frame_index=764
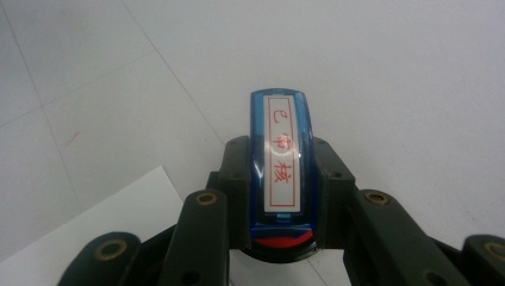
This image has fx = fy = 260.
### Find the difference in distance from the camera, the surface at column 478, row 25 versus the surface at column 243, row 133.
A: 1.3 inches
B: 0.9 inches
A

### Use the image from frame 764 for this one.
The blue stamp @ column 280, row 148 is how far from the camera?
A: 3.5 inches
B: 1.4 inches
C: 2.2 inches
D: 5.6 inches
A

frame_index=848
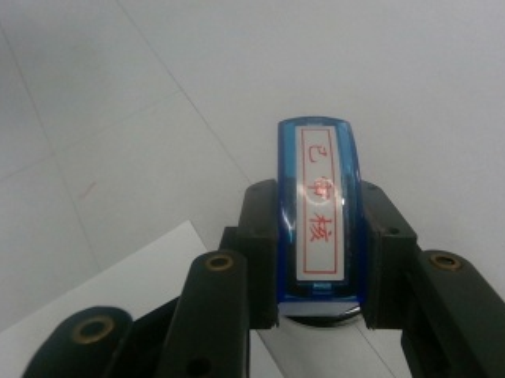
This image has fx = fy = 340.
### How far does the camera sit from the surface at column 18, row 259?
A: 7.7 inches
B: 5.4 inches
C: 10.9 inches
A

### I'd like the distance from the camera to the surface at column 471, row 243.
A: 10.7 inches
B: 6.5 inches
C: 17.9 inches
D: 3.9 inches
B

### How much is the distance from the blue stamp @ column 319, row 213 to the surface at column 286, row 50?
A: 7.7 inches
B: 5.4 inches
A

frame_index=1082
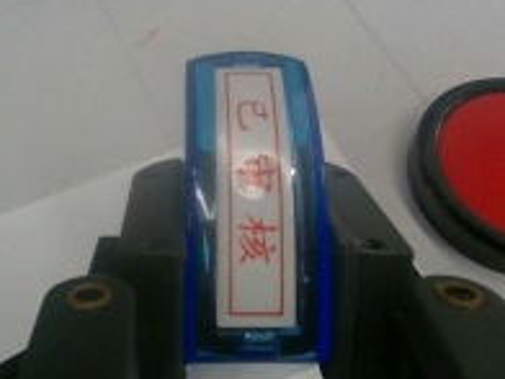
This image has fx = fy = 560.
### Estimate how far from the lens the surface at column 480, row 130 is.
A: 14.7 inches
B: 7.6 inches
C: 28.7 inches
B

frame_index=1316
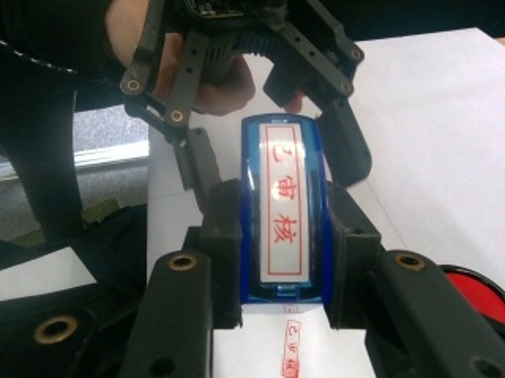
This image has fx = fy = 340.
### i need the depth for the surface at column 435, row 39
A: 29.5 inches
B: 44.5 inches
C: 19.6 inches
C

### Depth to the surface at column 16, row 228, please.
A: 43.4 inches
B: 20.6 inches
A

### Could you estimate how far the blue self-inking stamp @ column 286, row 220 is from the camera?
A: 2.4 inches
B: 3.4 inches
B

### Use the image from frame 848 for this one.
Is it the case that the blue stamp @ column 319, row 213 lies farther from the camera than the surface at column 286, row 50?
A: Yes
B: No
B

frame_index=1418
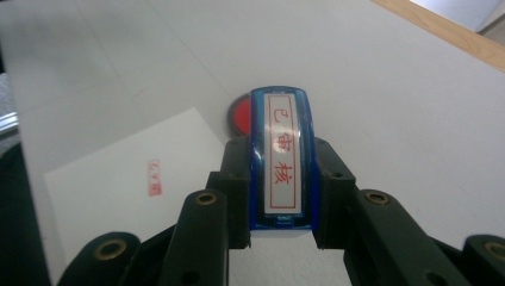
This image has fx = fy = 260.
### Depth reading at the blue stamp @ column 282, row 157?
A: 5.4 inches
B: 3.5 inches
B

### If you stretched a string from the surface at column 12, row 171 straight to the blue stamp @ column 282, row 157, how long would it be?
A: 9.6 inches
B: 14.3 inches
B

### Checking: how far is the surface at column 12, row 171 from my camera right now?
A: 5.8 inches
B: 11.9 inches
B

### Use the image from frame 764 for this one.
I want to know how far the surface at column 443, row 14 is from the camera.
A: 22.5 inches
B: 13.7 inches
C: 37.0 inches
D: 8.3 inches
D

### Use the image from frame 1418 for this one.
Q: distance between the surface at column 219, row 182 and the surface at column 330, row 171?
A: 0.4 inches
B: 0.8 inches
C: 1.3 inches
C

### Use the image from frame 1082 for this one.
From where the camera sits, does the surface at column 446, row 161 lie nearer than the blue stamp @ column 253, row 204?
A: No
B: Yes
A

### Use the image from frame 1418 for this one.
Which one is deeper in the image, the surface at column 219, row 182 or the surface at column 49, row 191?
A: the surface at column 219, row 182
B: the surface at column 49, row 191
B

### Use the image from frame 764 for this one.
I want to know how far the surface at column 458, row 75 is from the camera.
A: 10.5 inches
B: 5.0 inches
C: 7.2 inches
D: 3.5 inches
C

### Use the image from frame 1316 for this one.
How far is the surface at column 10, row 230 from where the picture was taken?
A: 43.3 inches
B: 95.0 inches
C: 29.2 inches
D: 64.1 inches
A

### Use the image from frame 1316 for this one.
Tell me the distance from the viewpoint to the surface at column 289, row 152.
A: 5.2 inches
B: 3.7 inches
B

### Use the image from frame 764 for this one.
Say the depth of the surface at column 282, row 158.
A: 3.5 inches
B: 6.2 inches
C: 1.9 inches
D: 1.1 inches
A

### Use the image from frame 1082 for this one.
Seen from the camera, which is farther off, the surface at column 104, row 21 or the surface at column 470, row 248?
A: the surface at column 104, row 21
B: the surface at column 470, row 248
A

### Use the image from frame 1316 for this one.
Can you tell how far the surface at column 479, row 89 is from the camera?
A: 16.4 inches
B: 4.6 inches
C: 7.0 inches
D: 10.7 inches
A

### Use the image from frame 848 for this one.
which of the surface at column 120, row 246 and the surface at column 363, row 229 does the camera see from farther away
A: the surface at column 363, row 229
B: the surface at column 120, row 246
B

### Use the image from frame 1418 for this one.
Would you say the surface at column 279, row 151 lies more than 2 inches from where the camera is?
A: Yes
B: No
A

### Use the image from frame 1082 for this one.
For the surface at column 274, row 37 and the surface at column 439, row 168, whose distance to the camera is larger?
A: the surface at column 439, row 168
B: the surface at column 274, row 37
B

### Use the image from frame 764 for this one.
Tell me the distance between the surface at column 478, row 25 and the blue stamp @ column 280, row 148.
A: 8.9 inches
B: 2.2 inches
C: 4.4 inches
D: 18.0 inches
A

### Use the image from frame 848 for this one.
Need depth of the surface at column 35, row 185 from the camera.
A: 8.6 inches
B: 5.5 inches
A

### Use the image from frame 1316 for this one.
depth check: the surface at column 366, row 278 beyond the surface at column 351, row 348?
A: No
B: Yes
A

